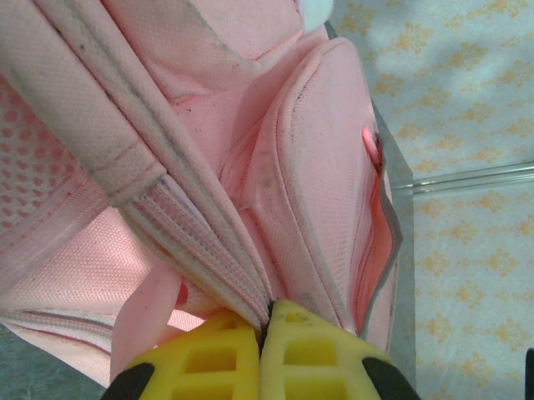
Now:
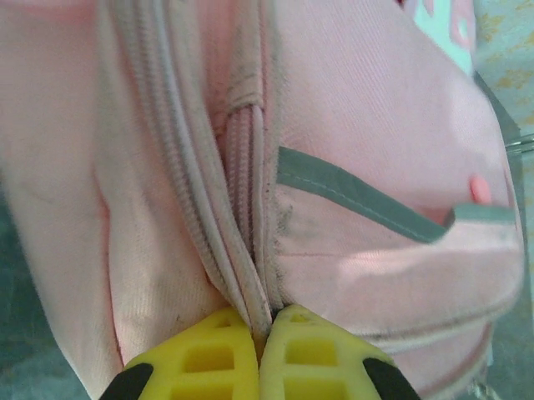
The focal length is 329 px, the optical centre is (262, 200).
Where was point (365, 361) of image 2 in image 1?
on the gripper
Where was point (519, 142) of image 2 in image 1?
[411, 185]
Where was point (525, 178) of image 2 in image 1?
[414, 215]
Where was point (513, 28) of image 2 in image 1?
[411, 90]
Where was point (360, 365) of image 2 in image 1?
on the gripper
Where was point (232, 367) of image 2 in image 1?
on the gripper
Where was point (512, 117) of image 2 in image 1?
[408, 162]
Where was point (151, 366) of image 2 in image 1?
on the gripper
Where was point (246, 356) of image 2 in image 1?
on the gripper
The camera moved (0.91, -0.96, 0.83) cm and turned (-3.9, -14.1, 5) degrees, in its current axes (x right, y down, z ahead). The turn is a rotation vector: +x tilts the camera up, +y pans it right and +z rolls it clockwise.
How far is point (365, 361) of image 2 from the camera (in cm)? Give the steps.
Match in image 1: it moves with the camera, so can't triangulate
Depth by eye ≈ 6.2 cm
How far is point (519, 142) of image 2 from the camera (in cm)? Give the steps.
Match in image 1: (411, 185)
Lens distortion: small
Corrected for the turn = (411, 185) rotated by (3.9, 14.1, -5) degrees = (522, 139)
Disparity in x = 522 − 519 = 3 px, too small to triangulate
Depth by eye ≈ 67.7 cm
